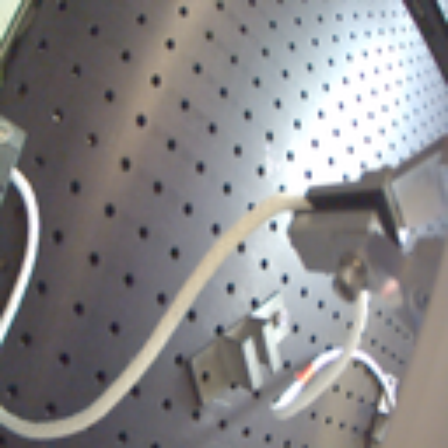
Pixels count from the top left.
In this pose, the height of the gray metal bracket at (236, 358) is 2.9 centimeters.
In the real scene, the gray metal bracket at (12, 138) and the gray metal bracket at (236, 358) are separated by 17.8 centimeters, point to point.
